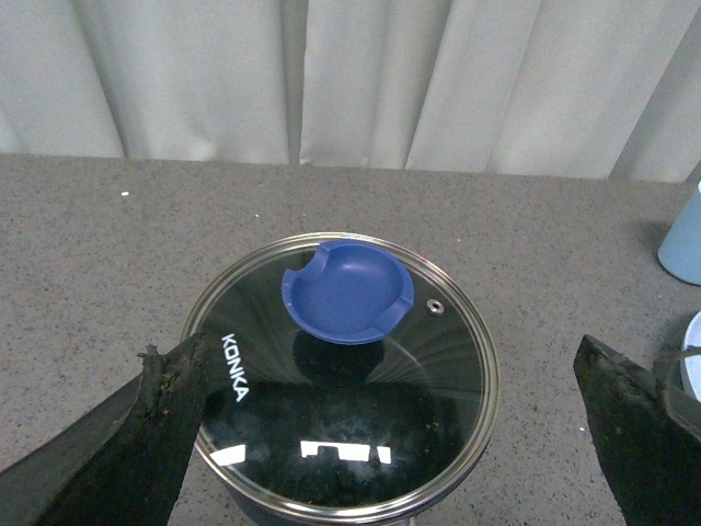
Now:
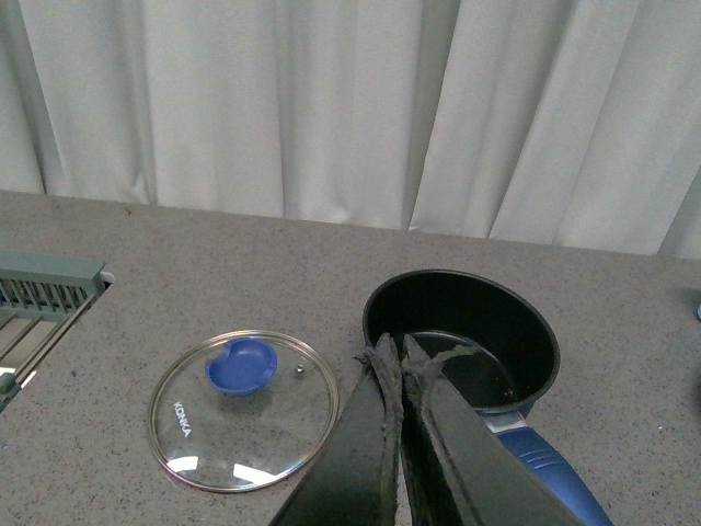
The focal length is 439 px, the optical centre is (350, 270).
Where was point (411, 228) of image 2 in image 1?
[302, 161]
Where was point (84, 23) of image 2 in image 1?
out of view
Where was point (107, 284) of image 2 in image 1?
out of view
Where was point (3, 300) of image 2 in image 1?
out of view
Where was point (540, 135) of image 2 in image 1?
[464, 17]
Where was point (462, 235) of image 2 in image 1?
[371, 166]
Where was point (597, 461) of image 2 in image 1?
[538, 509]
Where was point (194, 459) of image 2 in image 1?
out of view
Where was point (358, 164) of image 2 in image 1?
[210, 74]
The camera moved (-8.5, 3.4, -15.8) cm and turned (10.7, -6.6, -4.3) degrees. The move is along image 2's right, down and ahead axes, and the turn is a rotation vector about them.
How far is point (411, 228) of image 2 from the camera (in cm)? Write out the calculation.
Same point in image 1: (302, 161)
Lens distortion: small
With the camera's turn undone = (302, 161) rotated by (-10.7, 6.6, 4.3) degrees = (358, 244)
Shift in x = 358 - 411 = -53 px
Pixels from centre = 358 - 350 = 8 px
Depth = (focal length · move right - pixels from centre · move ahead) / shift = (439 · (-8.5) - 8 · (-15.8)) / (-53) = (-3731.5 - (-126.4)) / (-53) = -3605.1 / (-53) = 68.0 cm
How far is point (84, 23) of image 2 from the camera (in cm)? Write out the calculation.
Same point in image 1: out of view, so can't triangulate
Estimated depth ≈ 54.6 cm
